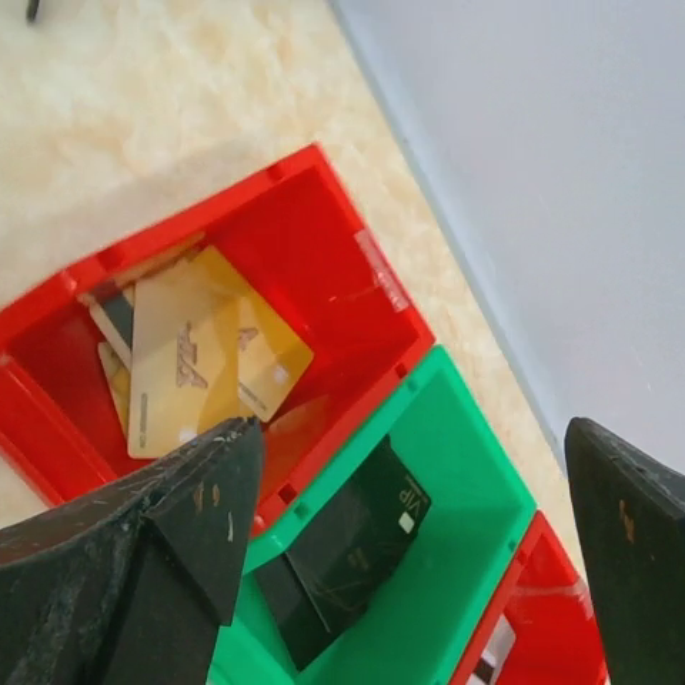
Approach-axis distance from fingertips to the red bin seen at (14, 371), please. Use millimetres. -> About 55mm
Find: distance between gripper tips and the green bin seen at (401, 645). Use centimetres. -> About 21cm
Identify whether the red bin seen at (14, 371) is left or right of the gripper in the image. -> Left
